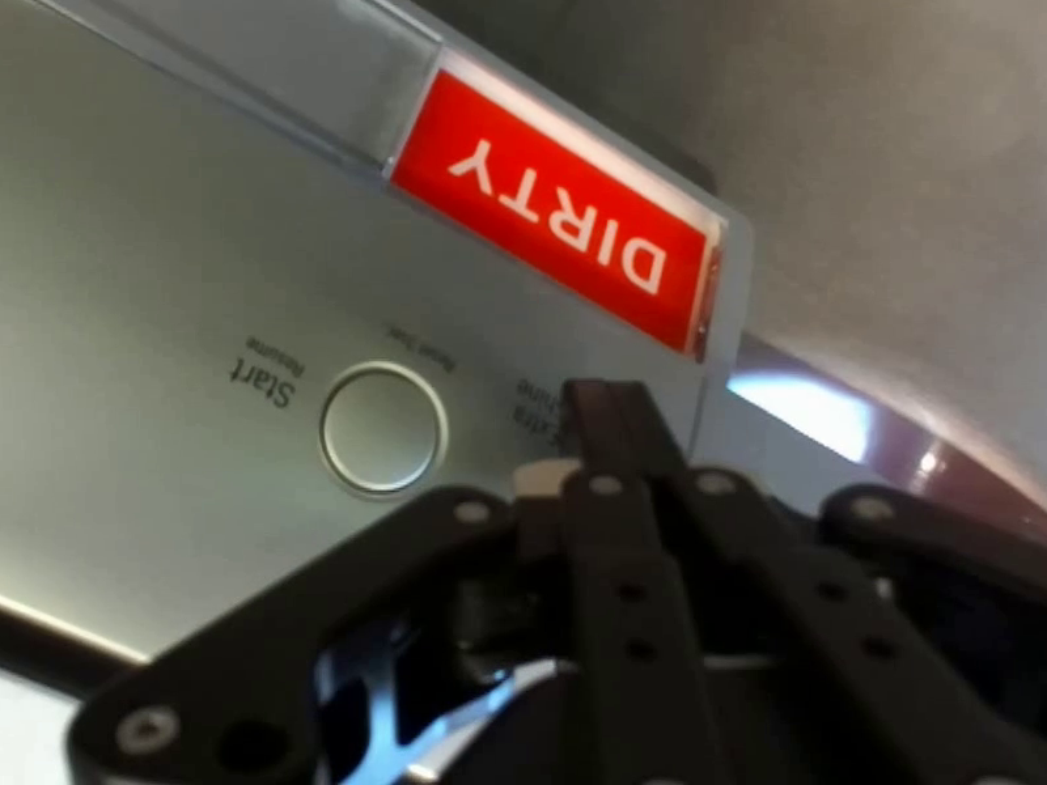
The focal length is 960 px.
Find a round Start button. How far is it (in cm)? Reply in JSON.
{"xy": [382, 428], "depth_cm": 16.4}
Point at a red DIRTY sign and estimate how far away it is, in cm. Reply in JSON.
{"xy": [558, 209], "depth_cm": 20.9}
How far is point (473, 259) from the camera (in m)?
0.183
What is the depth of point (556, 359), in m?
0.183
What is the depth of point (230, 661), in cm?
9.3
